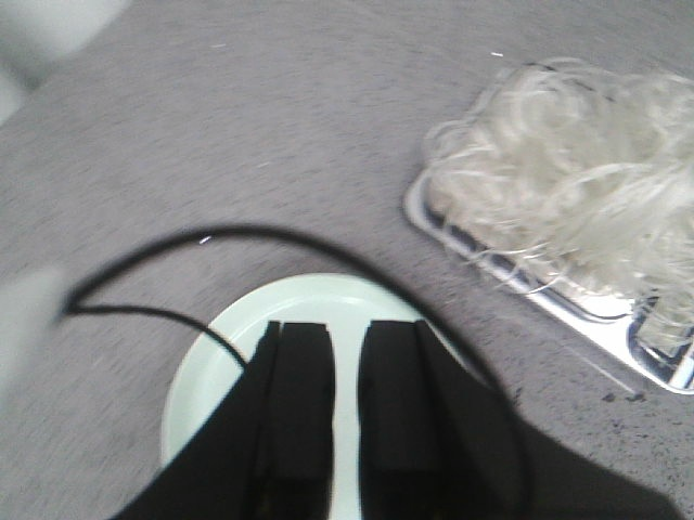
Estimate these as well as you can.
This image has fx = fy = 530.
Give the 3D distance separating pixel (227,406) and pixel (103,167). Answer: ~38.0 centimeters
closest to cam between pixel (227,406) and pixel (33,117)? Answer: pixel (227,406)
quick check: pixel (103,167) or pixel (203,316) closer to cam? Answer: pixel (203,316)
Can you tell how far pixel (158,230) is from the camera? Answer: ~38.6 centimeters
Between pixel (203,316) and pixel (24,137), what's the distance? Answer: ~22.1 centimeters
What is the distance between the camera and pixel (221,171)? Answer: ~40.0 centimeters
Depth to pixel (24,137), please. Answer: ~42.8 centimeters
